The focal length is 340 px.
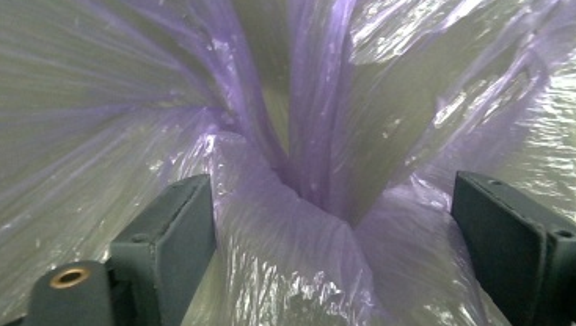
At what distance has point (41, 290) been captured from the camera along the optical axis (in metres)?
0.057

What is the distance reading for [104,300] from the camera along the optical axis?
0.179 feet

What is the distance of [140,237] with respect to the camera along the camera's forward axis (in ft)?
0.215

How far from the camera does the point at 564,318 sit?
6.3cm

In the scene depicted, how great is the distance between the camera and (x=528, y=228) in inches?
2.60

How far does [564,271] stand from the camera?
0.201 feet
